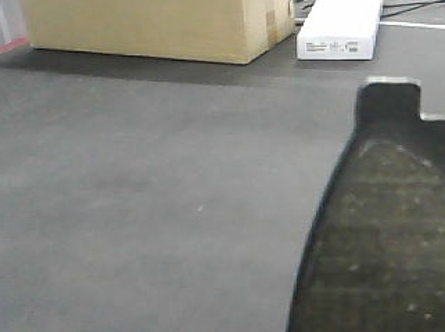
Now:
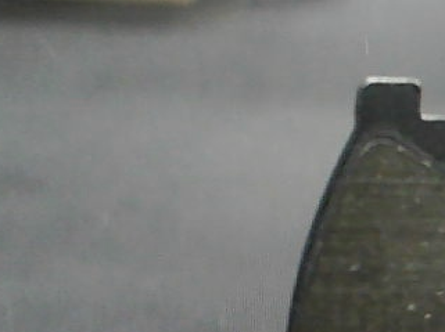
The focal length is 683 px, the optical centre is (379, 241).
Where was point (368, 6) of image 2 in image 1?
[394, 69]
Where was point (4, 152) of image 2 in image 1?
[112, 161]
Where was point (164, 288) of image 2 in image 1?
[250, 249]
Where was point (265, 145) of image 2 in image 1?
[318, 162]
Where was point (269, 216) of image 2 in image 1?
hidden
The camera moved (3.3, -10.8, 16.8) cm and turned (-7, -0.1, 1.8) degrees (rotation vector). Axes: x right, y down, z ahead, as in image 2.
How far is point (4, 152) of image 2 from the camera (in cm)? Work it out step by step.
Same point in image 1: (112, 161)
Lens distortion: small
Corrected for the turn = (112, 161) rotated by (7, 0.1, -1.8) degrees = (104, 84)
Disparity in x = 104 - 4 = 100 px
Pixels from centre = 104 - 379 = -275 px
Depth = (focal length * move right - pixels from centre * move ahead) / disparity = (683 * 3.3 - (-275) * 16.8) / 100 = (2253.9 - (-4620)) / 100 = 6873.9 / 100 = 68.7 cm
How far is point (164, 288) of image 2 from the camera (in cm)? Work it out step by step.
Same point in image 1: (250, 249)
Lens distortion: small
Corrected for the turn = (250, 249) rotated by (7, 0.1, -1.8) degrees = (250, 169)
Disparity in y = 169 - 288 = -119 px
Pixels from centre = 169 - 241 = -72 px
Depth = (focal length * move down - pixels from centre * move ahead) / disparity = (683 * (-10.8) - (-72) * 16.8) / (-119) = (-7376.4 - (-1209.6)) / (-119) = -6166.8 / (-119) = 51.8 cm
